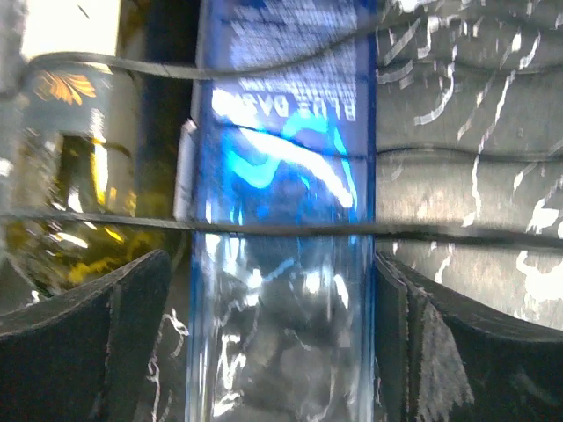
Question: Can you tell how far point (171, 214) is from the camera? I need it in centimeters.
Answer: I'd estimate 16.4 centimeters.

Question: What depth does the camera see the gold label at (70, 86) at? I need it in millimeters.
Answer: It's about 141 millimeters away.

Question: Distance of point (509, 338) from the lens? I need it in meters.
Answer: Its depth is about 0.059 meters.

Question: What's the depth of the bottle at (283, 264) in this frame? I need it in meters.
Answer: Roughly 0.123 meters.

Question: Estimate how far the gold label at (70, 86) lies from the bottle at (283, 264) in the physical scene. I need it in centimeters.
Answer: Straight line: 10.2 centimeters.

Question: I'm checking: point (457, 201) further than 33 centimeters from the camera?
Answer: no

